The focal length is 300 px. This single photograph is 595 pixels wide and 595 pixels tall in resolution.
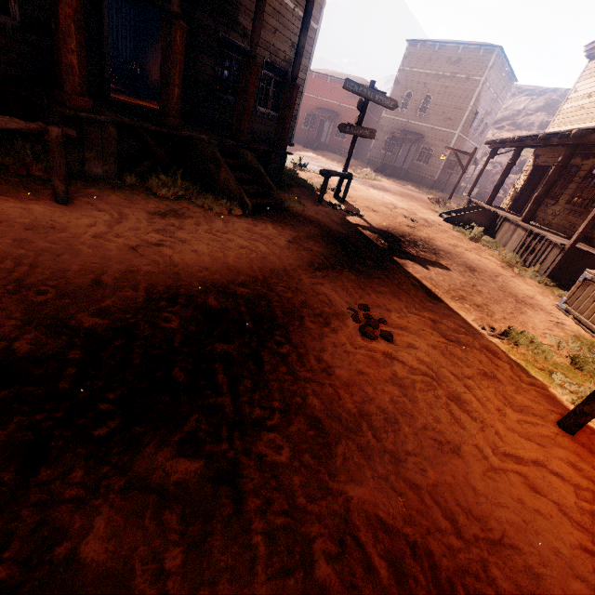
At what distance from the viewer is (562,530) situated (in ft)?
6.12

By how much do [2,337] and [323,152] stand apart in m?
34.3

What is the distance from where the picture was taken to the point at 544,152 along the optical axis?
1393cm

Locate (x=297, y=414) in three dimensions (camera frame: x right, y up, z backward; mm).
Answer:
(3, -817, -2084)

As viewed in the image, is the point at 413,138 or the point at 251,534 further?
the point at 413,138

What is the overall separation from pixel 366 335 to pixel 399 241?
4.93 metres

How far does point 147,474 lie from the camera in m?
1.52

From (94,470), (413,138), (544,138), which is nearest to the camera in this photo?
(94,470)

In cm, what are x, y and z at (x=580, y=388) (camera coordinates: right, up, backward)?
(322, -103, -338)

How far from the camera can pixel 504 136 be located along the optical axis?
4853 cm

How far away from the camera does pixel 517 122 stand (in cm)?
5281

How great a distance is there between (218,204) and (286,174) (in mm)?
6309

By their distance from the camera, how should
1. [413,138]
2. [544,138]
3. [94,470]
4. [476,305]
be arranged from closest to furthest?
1. [94,470]
2. [476,305]
3. [544,138]
4. [413,138]

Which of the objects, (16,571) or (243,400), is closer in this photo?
(16,571)

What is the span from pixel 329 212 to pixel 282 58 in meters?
6.90

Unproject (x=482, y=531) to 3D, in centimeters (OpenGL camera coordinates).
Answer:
(107, -135, -171)

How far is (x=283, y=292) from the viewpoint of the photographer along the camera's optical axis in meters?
3.54

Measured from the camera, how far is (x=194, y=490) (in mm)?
1515

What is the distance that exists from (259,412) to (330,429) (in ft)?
1.65

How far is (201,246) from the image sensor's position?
155 inches

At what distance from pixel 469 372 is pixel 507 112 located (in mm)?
72649

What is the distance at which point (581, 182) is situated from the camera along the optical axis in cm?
1074

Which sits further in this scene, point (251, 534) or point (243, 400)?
point (243, 400)
